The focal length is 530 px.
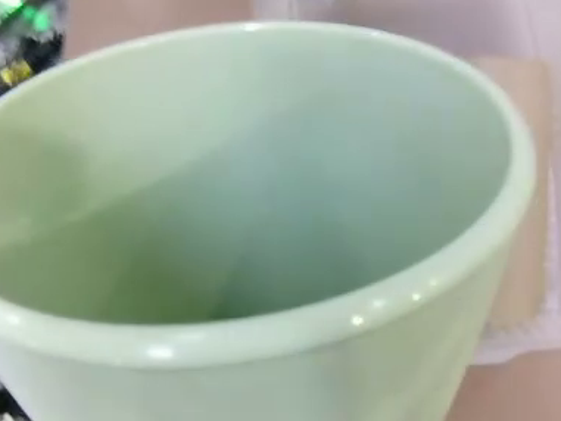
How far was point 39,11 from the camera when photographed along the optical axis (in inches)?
25.57

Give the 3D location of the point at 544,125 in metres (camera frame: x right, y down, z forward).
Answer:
(0.155, -0.051, 0.287)

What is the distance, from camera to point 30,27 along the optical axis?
64.8 cm

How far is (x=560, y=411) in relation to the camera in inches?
13.29

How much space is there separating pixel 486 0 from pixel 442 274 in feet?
1.31

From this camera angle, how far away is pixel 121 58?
11.6 centimetres

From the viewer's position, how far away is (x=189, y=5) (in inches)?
17.58

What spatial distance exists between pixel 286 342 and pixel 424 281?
0.02 metres

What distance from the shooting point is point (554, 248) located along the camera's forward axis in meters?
0.35

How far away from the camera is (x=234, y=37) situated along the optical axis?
121 mm

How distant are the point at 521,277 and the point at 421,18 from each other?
0.21 metres

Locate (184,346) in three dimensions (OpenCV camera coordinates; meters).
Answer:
(-0.009, 0.013, 0.051)

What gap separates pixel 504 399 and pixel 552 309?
7.4cm

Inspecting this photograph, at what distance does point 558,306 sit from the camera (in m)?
0.35

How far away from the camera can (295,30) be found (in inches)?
4.63

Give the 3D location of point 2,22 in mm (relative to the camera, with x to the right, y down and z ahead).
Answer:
(-383, -267, 643)
